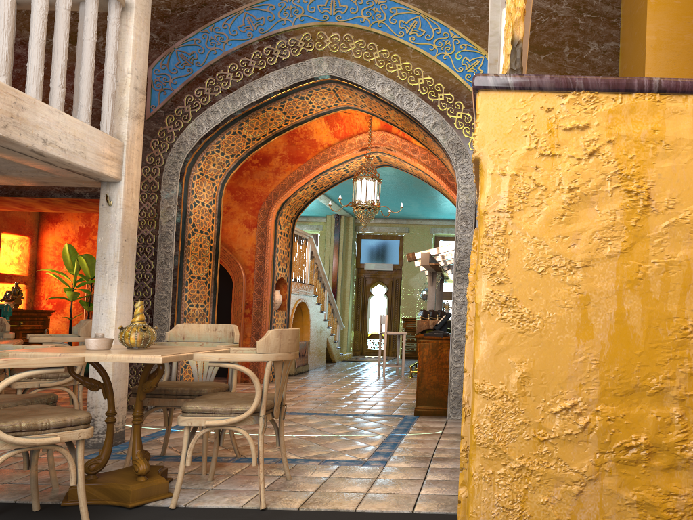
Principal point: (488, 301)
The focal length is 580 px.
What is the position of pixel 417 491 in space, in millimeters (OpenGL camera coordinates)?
(-474, -1390, -4208)

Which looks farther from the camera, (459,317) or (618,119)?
(459,317)

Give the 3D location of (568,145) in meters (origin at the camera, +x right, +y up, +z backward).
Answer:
(0.23, 0.45, -1.67)

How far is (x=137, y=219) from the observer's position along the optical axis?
18.3 ft

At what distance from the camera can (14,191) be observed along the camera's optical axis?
752 centimetres

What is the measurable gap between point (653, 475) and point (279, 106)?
7734 mm

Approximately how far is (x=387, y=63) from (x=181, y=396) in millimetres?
4996

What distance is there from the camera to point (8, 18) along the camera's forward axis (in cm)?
410

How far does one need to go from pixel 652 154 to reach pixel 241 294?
33.7 feet

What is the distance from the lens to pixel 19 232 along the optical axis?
1031cm

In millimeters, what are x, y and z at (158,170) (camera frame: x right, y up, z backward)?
(-4287, 1698, -7509)

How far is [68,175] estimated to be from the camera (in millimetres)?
5125

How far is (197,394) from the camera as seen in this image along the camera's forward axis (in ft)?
14.9

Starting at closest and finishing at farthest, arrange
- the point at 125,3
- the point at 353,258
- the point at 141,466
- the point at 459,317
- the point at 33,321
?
the point at 141,466 → the point at 125,3 → the point at 459,317 → the point at 33,321 → the point at 353,258

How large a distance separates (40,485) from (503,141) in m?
4.45

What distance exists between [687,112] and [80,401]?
6250 mm

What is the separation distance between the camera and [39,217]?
422 inches

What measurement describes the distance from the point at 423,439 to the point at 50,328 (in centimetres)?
879

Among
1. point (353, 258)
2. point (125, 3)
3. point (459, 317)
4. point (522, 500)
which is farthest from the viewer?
point (353, 258)

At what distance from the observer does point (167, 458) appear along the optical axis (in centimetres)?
501

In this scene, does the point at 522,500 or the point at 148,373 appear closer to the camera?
the point at 522,500

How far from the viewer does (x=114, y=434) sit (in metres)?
5.39

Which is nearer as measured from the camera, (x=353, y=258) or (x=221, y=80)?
(x=221, y=80)
